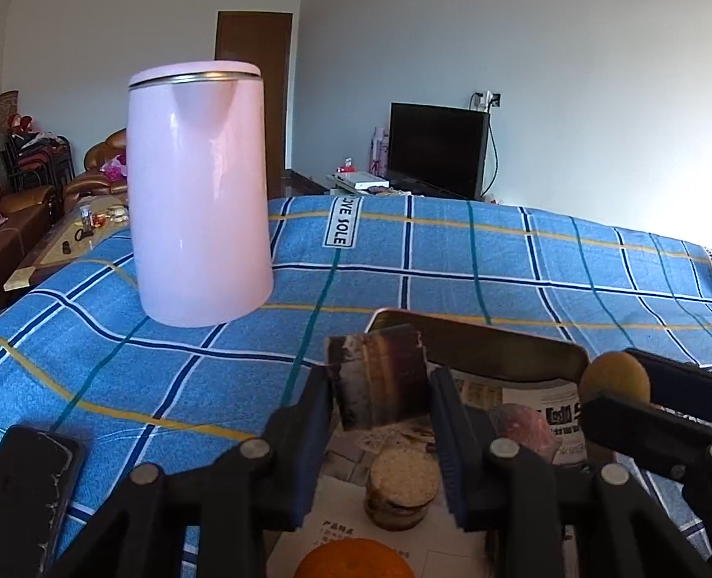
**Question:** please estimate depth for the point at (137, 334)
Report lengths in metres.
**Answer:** around 0.279 m

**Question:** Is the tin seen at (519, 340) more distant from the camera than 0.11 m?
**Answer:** yes

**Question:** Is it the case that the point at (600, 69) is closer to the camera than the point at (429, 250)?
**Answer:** no

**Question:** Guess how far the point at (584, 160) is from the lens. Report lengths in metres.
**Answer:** around 1.226 m

